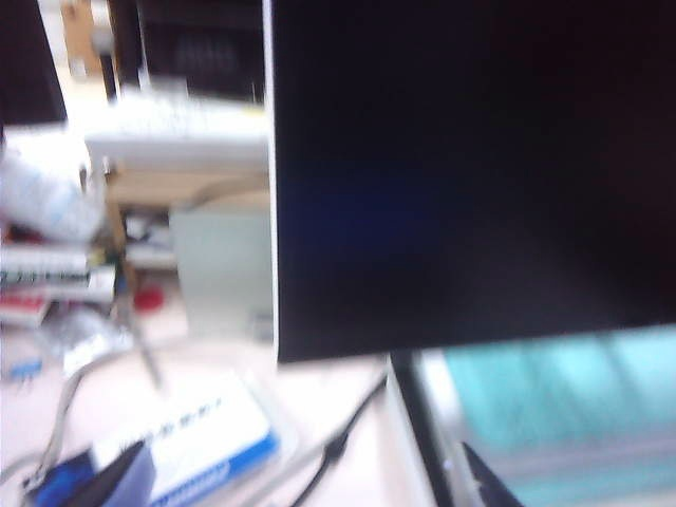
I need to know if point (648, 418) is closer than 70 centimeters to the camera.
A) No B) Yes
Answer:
B
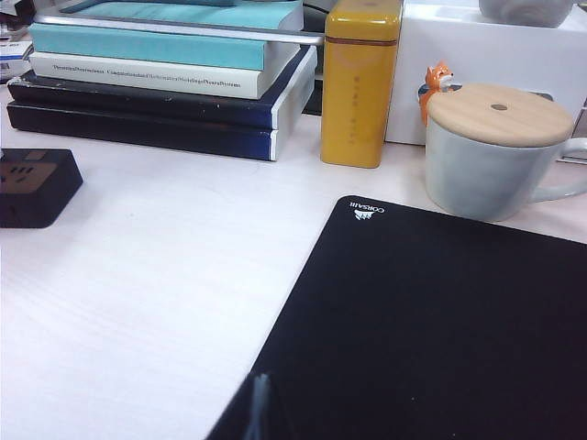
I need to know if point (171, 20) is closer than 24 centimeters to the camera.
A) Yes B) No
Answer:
B
